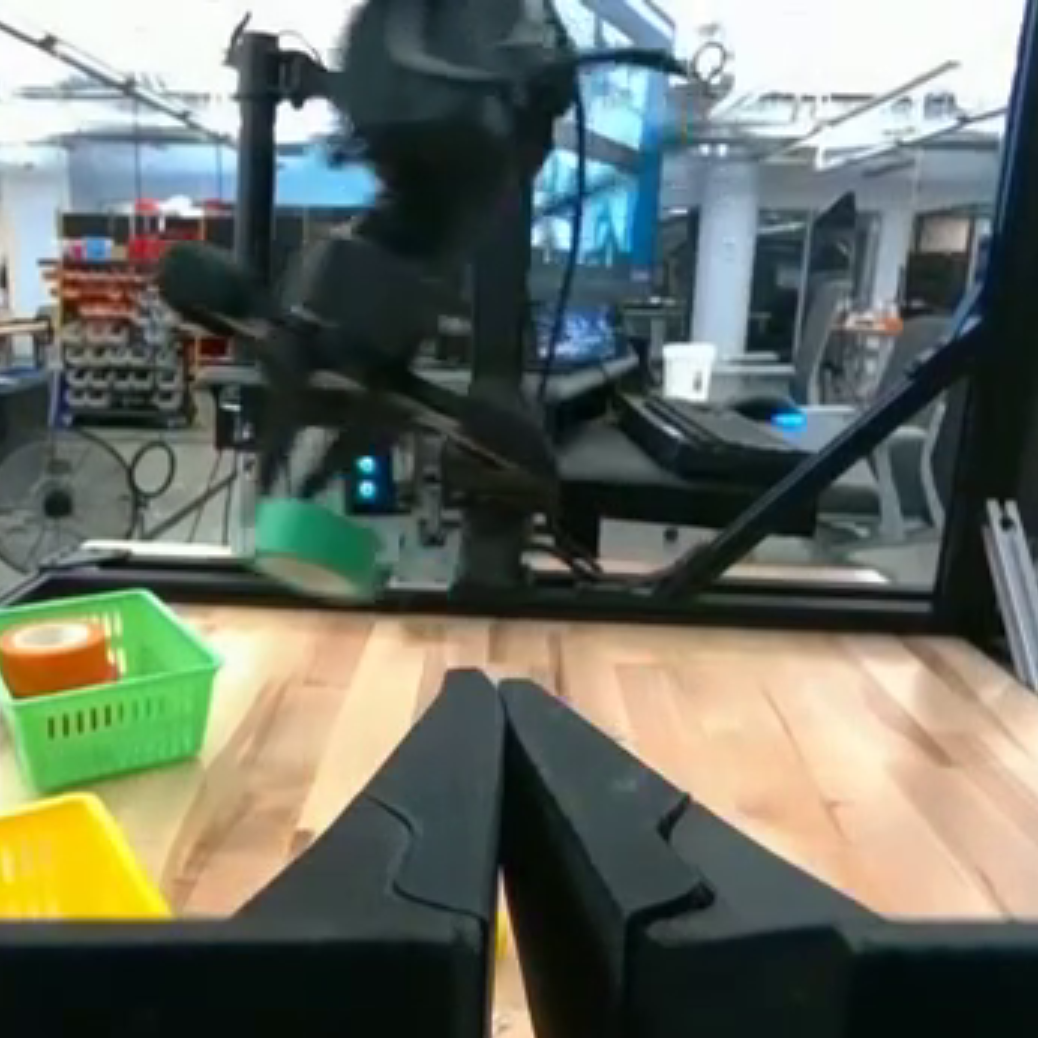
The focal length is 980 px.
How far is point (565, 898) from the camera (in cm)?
7.4
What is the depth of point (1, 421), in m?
3.26
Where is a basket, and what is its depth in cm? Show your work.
Position in the image: (109, 730)
Opposite edges: (1, 705), (211, 653)
Span in the image = sqrt((211 - 1)**2 + (705 - 653)**2) = 216 px
True span ~ 10.8 cm
Depth = focal length * true span / span in the image = 980 * 10.8 / 216 = 49.0 cm
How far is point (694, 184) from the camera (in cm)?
395.0
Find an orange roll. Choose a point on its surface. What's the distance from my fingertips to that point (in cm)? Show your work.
Where the fingertips would meet: pixel (497, 719), depth ~ 11.0 cm
Orange roll: pixel (55, 649), depth ~ 54.4 cm
Forward = object depth - fingertip depth = 54.4 - 11.0 = 43.4 cm
Right of the fingertips ~ -20.7 cm
Down from the fingertips ~ 3.7 cm
Distance = sqrt(forward**2 + right**2 + down**2) = sqrt(43.4**2 + (-20.7)**2 + 3.7**2) = 48.2 cm
